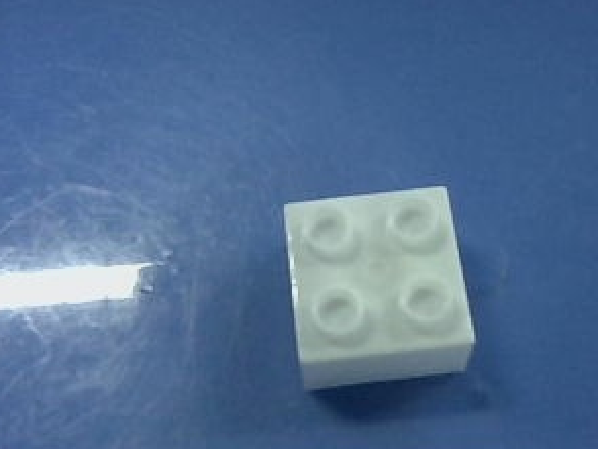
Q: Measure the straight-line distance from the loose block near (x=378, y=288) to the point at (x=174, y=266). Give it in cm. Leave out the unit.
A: 4.8
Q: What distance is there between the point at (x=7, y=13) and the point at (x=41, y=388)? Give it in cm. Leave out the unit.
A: 9.3
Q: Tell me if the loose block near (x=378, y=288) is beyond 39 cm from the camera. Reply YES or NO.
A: NO.
